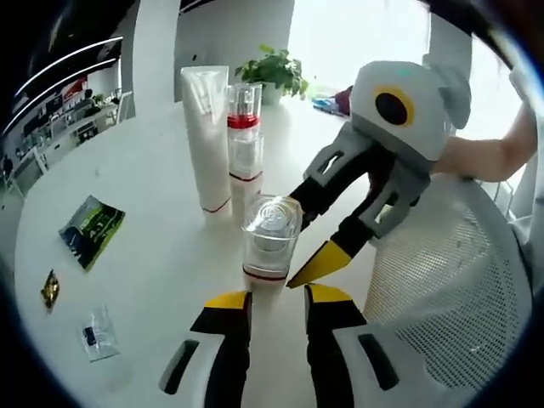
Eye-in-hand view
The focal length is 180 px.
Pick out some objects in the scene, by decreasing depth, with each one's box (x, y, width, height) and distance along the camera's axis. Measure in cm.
green potted plant: [235, 45, 74, 60]; 74.5 cm
clear plastic bottle: [228, 83, 36, 141]; 15.6 cm
white squeeze tube: [181, 66, 50, 154]; 12.2 cm
clear plastic bottle: [242, 195, 60, 87]; 9.3 cm

